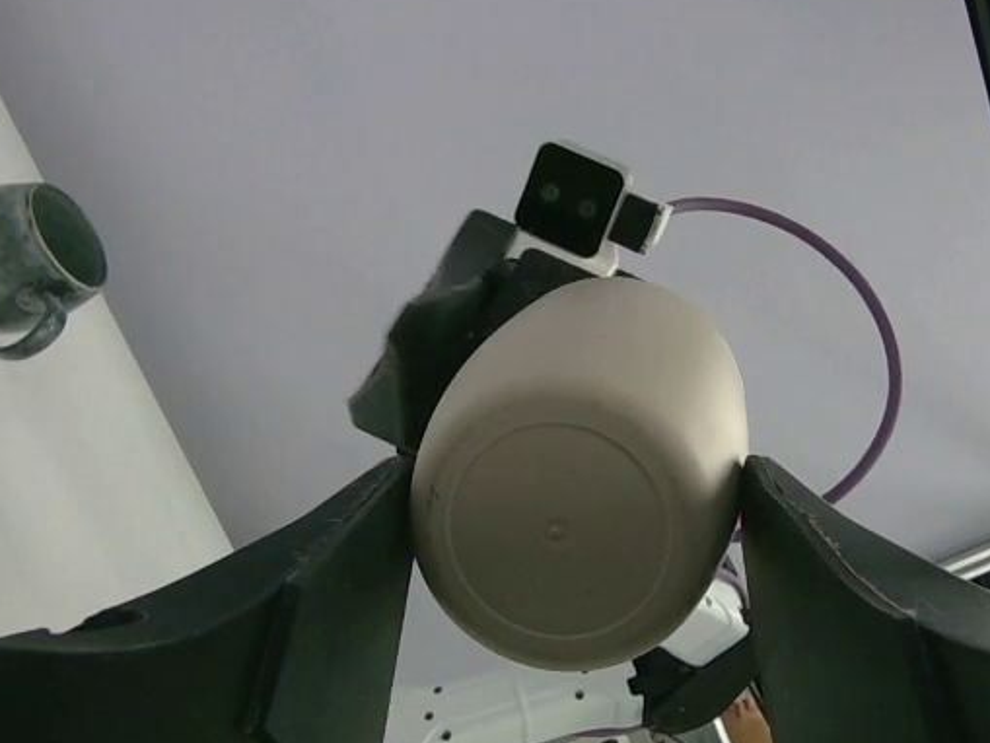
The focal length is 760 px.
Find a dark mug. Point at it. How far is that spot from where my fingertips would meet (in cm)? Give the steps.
Where the fingertips would meet: pixel (575, 474), depth ≈ 14.9 cm
Dark mug: pixel (22, 259), depth ≈ 48.1 cm
Forward = object depth - fingertip depth = 48.1 - 14.9 = 33.2 cm
Right of the fingertips ≈ -35.2 cm
Down from the fingertips ≈ -9.4 cm
Straight-line distance = √(forward² + right² + down²) = √(33.2² + (-35.2)² + (-9.4)²) = 49.3 cm
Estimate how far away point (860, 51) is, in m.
0.78
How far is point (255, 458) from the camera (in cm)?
81.5
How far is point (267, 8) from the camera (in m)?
0.72
